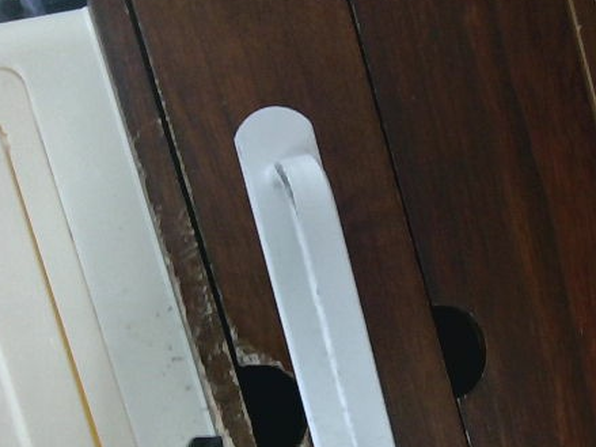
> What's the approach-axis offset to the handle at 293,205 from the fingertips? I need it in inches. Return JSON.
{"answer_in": 2.3}
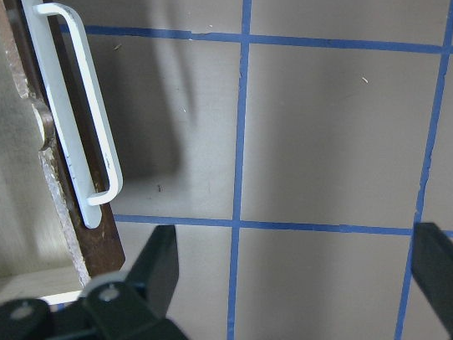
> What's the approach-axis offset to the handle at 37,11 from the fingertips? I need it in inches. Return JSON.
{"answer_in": 6.3}
